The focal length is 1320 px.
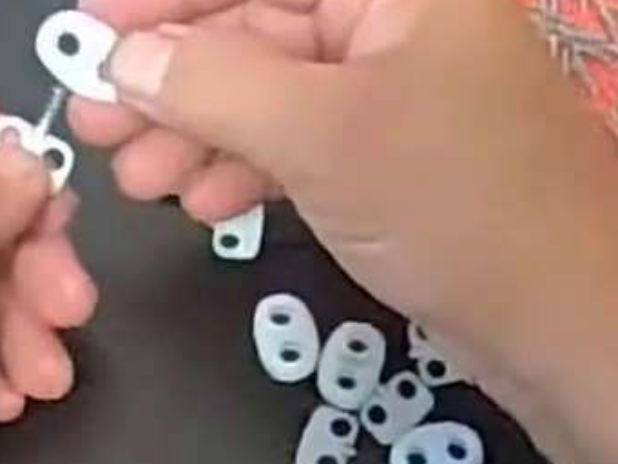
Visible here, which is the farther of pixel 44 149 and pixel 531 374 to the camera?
pixel 44 149

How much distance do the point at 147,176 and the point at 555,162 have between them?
0.323 ft

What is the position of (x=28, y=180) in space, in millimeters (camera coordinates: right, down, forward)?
(-58, -11, 273)

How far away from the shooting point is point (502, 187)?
24.9cm

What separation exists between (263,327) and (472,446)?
59 mm

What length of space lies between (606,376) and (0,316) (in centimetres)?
13.8

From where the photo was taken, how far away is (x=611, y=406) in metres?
0.248

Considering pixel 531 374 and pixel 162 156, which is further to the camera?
pixel 162 156

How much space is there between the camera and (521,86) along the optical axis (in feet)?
0.824

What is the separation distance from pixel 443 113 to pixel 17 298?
0.111m

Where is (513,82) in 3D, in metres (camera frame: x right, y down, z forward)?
(0.038, -0.028, 0.251)

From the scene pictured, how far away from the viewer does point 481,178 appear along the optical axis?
24.9 cm

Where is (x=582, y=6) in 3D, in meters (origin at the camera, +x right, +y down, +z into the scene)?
(0.077, -0.063, 0.377)

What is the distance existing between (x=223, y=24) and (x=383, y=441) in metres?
0.107

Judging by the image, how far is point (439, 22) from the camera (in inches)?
10.01

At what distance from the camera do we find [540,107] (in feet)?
0.823

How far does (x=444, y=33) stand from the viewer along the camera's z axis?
253 mm

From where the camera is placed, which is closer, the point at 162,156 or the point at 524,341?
the point at 524,341

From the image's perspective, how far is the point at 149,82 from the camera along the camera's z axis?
276 mm

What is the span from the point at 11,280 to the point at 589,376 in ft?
0.435

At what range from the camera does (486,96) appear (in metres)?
0.250
